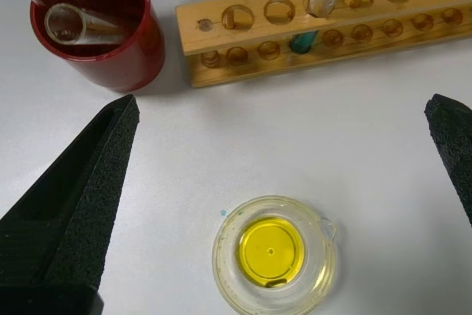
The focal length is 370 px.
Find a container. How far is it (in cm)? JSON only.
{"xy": [274, 255], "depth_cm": 30.6}
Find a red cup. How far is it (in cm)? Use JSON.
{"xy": [128, 60], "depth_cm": 26.7}
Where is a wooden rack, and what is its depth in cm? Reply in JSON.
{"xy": [395, 11], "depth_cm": 26.5}
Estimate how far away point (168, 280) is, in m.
0.30
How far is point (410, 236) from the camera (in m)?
0.31
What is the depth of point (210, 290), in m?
0.30
